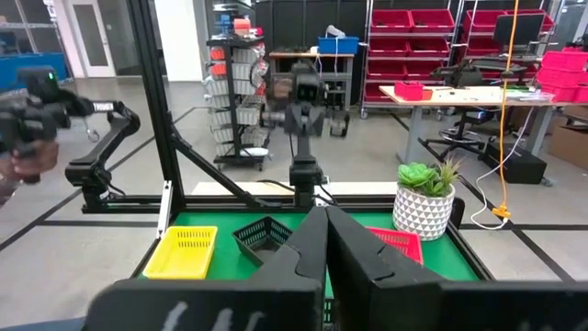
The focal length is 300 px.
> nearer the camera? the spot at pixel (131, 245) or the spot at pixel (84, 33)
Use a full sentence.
In the depth comparison of the spot at pixel (131, 245) and the spot at pixel (84, 33), the closer one is the spot at pixel (131, 245).
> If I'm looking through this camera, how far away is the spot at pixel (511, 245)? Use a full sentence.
Judging by eye, the spot at pixel (511, 245) is 5.6 ft from the camera.
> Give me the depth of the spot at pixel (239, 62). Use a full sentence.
Looking through the camera, the spot at pixel (239, 62) is about 7.6 ft away.
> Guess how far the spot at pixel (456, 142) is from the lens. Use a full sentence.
The scene depth at the spot at pixel (456, 142) is 9.6 ft.
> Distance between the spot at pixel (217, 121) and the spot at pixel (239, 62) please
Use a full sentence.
The segment joining the spot at pixel (217, 121) and the spot at pixel (239, 62) has a length of 1.7 ft.
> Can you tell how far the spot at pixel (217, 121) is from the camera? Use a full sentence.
The camera is separated from the spot at pixel (217, 121) by 8.2 ft.
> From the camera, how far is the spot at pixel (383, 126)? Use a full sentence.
From the lens, the spot at pixel (383, 126) is about 11.8 ft away.
